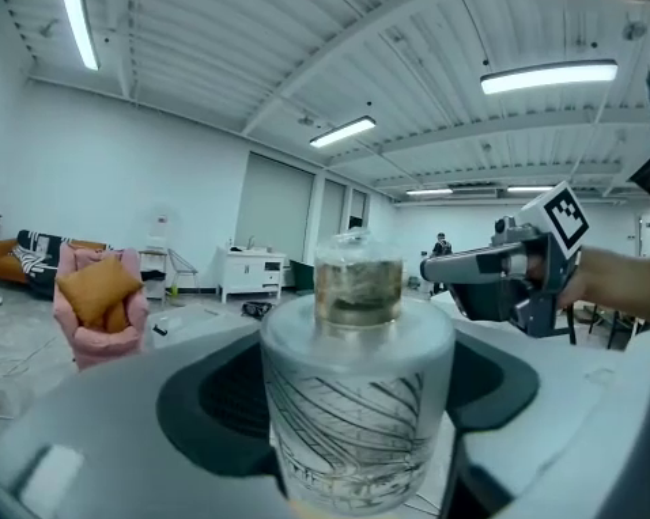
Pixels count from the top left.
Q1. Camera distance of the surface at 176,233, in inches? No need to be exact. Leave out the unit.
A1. 114

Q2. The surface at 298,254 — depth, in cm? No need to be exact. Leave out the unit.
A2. 459

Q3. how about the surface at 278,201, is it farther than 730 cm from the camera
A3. No.

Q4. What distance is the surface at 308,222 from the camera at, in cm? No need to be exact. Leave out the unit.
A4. 459

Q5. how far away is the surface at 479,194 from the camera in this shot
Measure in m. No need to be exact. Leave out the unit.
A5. 4.15

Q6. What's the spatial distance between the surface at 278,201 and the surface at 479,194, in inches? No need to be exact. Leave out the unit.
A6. 193

